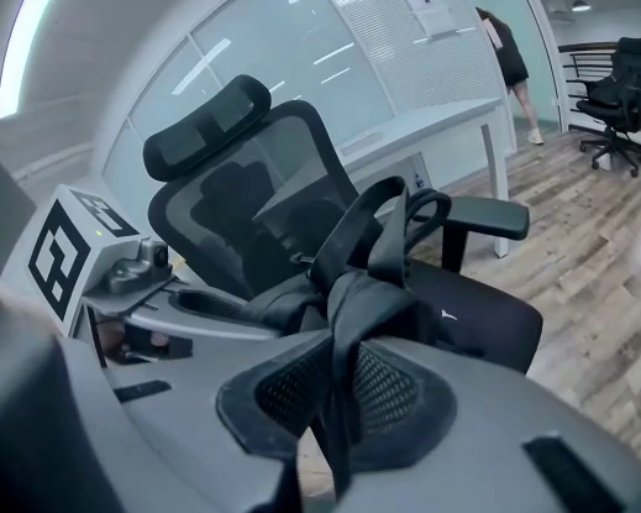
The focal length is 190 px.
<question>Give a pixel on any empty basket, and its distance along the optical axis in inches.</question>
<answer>No empty basket visible.</answer>
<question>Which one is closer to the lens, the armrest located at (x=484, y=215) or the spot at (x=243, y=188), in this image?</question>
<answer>armrest located at (x=484, y=215)</answer>
